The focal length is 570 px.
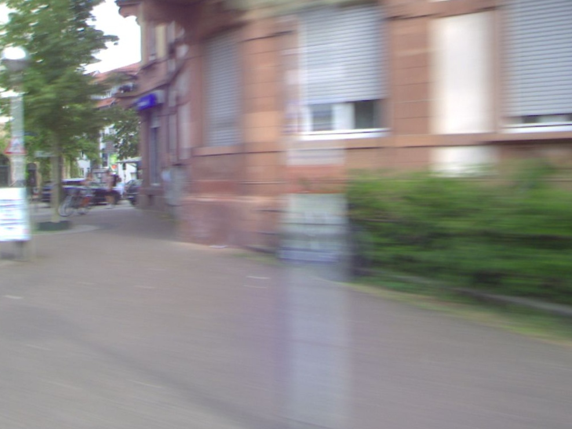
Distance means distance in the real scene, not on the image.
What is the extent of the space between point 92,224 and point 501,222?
1201cm

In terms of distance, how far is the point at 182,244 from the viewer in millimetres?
10395

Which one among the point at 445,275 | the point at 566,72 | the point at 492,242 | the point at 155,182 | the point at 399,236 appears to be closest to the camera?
the point at 492,242

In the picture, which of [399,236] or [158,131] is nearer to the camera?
[399,236]

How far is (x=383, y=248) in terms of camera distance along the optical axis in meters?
6.95

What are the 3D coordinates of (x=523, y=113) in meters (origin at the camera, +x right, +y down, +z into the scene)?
(3.29, -1.38, 8.43)

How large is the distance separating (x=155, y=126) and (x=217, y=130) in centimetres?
1202

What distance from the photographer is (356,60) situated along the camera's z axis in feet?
29.6

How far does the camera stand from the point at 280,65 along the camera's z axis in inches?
364

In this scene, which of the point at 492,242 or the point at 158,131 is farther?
the point at 158,131

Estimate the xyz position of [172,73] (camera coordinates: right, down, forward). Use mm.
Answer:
(-4072, -4850, 19790)

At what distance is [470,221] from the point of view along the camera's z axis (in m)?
5.91

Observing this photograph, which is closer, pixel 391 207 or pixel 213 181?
pixel 391 207

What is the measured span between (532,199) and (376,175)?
2.17 metres

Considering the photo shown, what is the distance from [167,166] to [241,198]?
8215 mm

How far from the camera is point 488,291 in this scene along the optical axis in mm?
5846

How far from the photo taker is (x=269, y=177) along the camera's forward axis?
9.43 metres

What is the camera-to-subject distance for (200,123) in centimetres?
1065

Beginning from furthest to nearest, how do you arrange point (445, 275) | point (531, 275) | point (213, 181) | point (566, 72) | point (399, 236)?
1. point (213, 181)
2. point (566, 72)
3. point (399, 236)
4. point (445, 275)
5. point (531, 275)

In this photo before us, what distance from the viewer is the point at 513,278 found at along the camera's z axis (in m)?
5.71

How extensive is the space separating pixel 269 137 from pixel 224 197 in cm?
141

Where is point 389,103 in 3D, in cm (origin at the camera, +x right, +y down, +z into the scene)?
(153, -160, 871)

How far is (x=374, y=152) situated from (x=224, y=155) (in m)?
2.74
